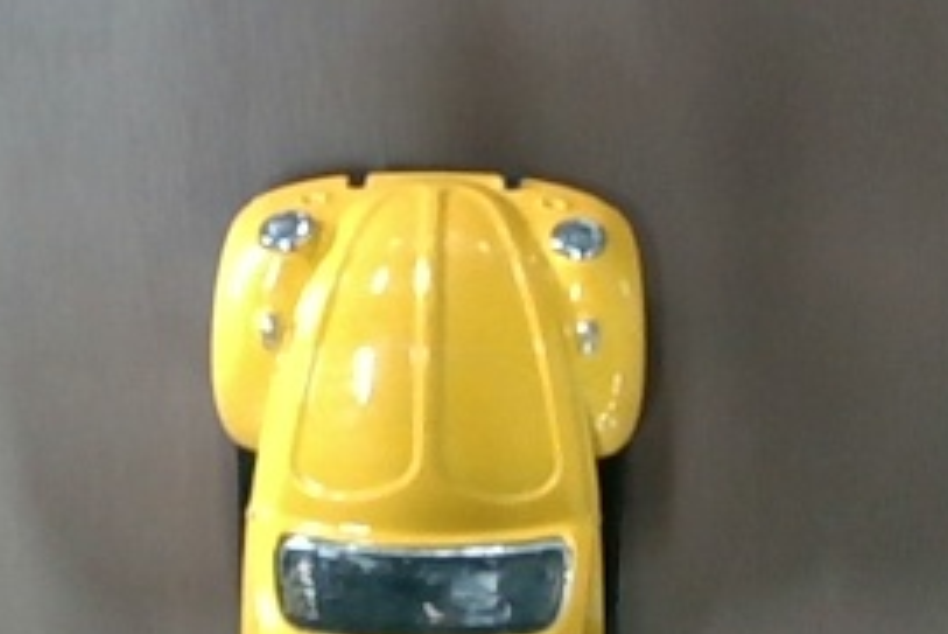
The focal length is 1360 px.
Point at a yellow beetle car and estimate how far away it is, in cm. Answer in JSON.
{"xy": [428, 334], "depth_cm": 13.2}
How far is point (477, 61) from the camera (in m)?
0.151
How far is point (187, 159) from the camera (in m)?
0.153
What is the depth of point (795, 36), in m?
0.152
